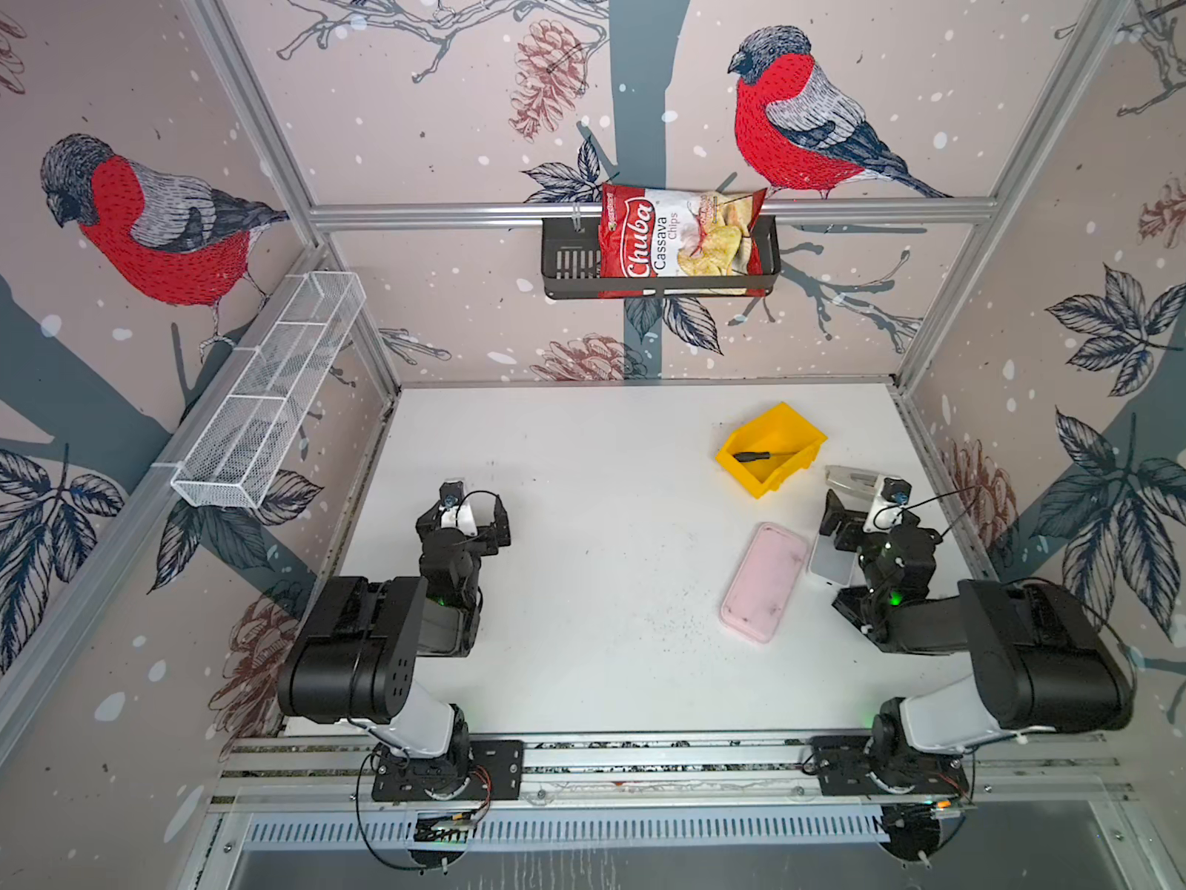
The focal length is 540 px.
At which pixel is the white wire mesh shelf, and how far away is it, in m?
(235, 463), 0.708 m
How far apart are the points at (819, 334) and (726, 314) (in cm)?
22.3
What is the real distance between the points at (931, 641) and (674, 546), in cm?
44.3
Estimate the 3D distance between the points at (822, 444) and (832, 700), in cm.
44.4
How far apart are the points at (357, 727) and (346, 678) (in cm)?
9.2
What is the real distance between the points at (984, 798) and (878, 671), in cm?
18.9
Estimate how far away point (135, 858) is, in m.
0.692
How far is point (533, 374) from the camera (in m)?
1.257
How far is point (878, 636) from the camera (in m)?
0.707
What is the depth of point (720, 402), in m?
1.267
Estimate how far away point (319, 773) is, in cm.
76.0
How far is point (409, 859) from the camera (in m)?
0.692
